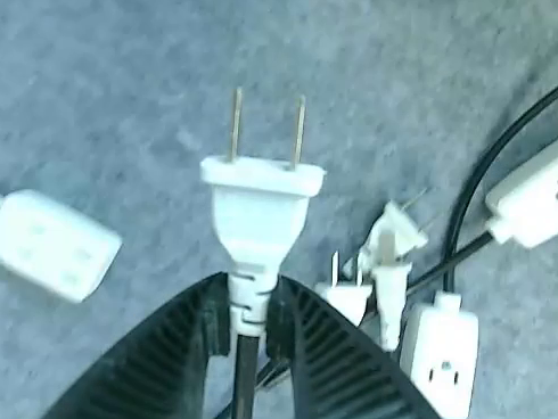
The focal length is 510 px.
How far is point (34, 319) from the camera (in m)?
0.245
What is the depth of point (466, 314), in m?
0.244
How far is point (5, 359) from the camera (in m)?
0.247
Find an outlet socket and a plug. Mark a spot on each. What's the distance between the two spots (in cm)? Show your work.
Outlet socket: pixel (50, 247), depth ≈ 23.5 cm
Plug: pixel (255, 199), depth ≈ 11.6 cm
Offset in the image plane ≈ 10.3 cm
Depth offset = 23.5 − 11.6 = 11.9 cm
Total distance = √(offset in the image plane² + depth offset²) = √(10.3² + 11.9²) = 15.7 cm
